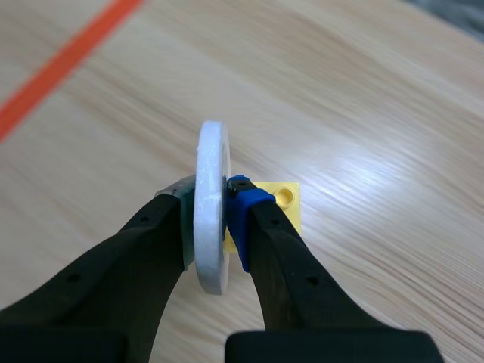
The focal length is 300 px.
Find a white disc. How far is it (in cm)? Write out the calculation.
Position in the image: (212, 151)
Edges: (209, 292), (213, 121)
Span in pixels = √((213 - 209)² + (292 - 121)²) = 171 px
Actual span ≈ 6.4 cm
Distance = focal length × actual span / span in pixels = 300 × 6.4 / 171 = 11.2 cm
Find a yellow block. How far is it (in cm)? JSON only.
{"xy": [284, 190], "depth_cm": 14.3}
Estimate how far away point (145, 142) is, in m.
0.210
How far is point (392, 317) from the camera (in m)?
0.188
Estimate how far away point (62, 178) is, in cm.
19.9
